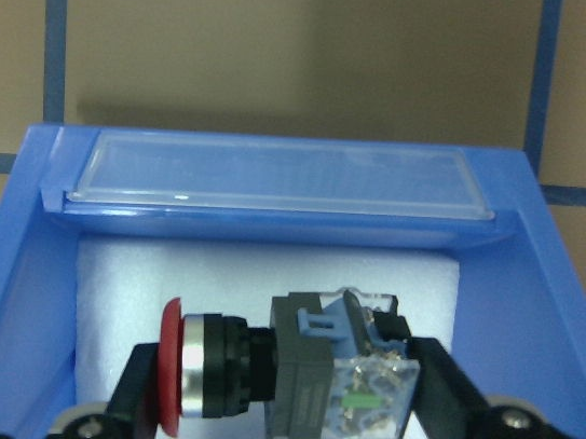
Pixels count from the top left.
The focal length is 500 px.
Only counting the approach direction, the white foam located at (128, 276) is forward of the fingertip plane by 3.2 inches.
The white foam located at (128, 276) lies to the gripper's left.
In the gripper's frame, the white foam located at (128, 276) sits relative to its pointing line, up or down, at 0.1 inches up.
